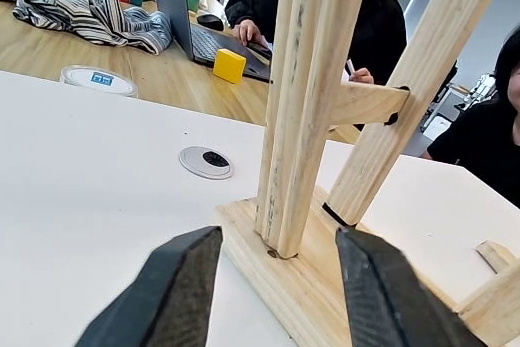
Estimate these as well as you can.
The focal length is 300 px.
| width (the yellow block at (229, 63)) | 6.2cm |
